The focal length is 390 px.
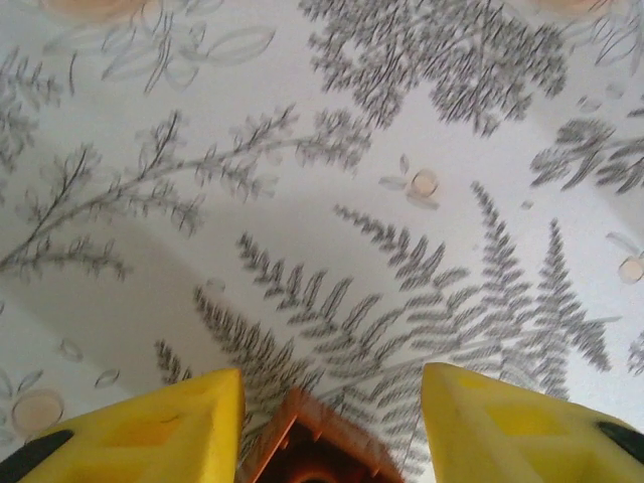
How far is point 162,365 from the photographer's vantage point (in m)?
0.109

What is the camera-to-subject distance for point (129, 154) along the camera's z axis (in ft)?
0.362

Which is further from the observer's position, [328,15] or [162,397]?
[328,15]

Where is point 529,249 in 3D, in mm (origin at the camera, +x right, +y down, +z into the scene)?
(63, 2, 121)

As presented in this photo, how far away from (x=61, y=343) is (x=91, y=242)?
0.094 feet

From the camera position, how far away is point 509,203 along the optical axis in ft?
0.396

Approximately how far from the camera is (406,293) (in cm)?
11.6

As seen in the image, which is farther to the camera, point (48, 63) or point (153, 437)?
point (48, 63)

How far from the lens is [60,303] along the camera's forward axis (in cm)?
10.7

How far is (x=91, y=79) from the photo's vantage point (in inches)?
4.34

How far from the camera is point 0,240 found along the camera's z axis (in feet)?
0.347

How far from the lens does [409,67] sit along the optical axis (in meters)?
0.120

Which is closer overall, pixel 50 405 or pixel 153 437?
pixel 153 437

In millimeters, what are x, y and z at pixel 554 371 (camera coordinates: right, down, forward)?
(71, 40, 120)

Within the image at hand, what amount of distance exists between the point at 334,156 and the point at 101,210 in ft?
0.223

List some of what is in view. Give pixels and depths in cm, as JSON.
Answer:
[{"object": "orange-brown lego", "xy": [320, 448], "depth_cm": 9.2}]

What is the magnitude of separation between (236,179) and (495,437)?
8.8cm

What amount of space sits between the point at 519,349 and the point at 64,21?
0.164 m
